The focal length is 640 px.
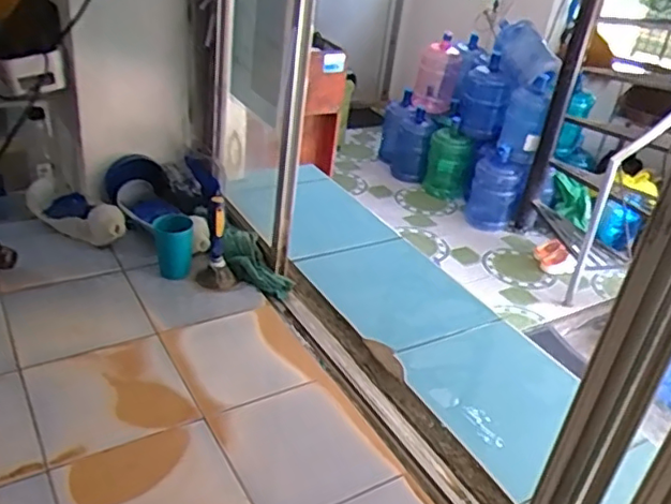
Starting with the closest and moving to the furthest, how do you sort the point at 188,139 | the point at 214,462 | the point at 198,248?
the point at 214,462, the point at 198,248, the point at 188,139

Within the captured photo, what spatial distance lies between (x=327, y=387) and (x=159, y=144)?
24.82 inches

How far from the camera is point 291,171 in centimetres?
104.4

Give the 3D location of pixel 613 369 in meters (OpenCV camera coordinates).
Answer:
(0.245, 0.103, 0.567)

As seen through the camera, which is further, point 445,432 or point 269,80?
point 269,80

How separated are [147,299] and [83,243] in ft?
0.65

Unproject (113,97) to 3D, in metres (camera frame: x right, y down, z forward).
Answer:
(-0.391, -0.272, 1.131)

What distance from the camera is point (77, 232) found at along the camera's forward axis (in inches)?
46.62

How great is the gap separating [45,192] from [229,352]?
0.54 meters

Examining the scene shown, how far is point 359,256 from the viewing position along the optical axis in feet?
4.09

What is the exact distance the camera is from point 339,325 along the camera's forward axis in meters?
1.08

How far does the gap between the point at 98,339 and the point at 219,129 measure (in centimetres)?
47.5

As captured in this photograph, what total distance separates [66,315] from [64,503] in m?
0.36

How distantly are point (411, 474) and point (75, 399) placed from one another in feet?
1.51

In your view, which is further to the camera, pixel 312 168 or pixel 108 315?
pixel 312 168

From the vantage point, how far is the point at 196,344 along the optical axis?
101.1 cm

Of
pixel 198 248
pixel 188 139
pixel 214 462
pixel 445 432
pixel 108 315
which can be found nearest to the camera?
pixel 214 462

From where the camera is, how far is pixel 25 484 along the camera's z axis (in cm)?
75.3

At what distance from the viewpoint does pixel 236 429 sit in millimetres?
863

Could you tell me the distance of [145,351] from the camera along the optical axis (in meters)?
0.96

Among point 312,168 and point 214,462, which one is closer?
point 214,462

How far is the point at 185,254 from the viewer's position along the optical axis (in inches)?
42.71

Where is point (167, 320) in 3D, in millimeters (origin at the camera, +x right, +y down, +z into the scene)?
(-277, 113, 1065)
